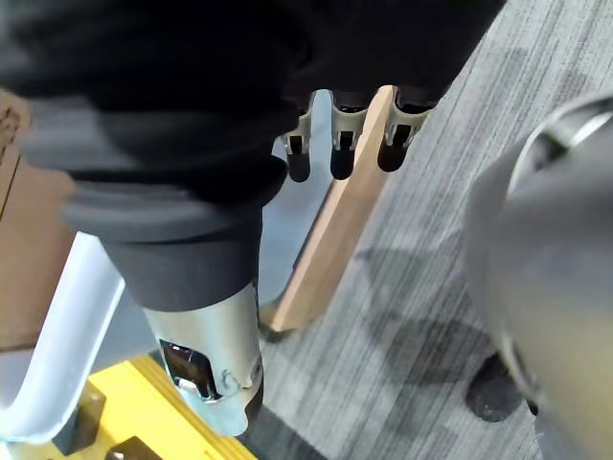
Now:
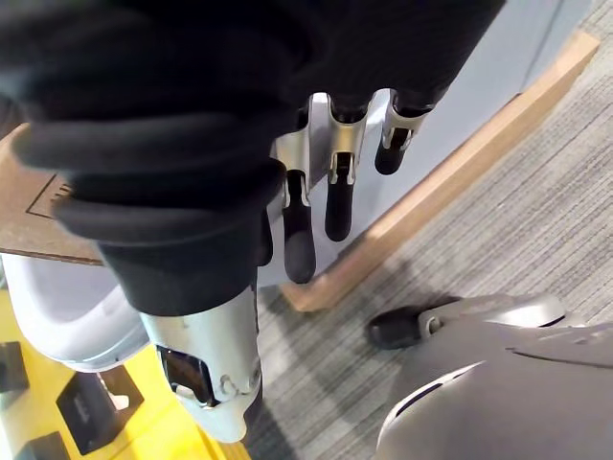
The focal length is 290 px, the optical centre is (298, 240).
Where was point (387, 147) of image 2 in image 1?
on the gripper
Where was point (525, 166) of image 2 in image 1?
[432, 126]
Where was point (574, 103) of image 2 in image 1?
hidden
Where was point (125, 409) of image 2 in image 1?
out of view
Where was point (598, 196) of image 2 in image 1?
[505, 125]
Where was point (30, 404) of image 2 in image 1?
out of view
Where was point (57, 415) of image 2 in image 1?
out of view
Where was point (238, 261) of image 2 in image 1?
on the gripper
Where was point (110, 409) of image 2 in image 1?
out of view
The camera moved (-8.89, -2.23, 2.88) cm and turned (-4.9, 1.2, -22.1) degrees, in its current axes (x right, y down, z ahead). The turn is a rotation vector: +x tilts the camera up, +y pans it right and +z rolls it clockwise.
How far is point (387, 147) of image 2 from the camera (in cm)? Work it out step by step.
Match in image 1: it moves with the camera, so can't triangulate
Depth ≈ 14.4 cm
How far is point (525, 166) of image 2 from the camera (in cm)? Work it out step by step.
Match in image 1: (432, 126)
Lens distortion: small
Corrected for the turn = (432, 126) rotated by (4.9, -1.2, 22.1) degrees = (467, 158)
Disparity in x = 467 - 525 = -58 px
Pixels from centre = 467 - 298 = 169 px
Depth = (focal length · move right - pixels from centre · move ahead) / disparity = (290 · (-8.89) - 169 · 2.88) / (-58) = (-2578.1 - 486.72) / (-58) = -3064.82 / (-58) = 52.8 cm
